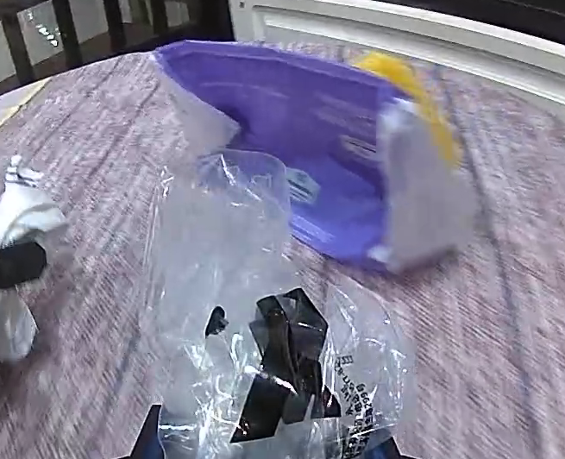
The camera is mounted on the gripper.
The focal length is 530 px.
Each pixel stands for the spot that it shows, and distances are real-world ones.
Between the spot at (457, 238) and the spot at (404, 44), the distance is 0.457 m.
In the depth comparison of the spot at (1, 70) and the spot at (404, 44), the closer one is the spot at (404, 44).
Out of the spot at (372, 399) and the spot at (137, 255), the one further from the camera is the spot at (137, 255).
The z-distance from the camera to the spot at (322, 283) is 0.241 m.
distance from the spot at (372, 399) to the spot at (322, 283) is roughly 0.150 m
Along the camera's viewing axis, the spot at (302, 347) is 0.093 m out.
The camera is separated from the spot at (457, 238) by 0.233 m.
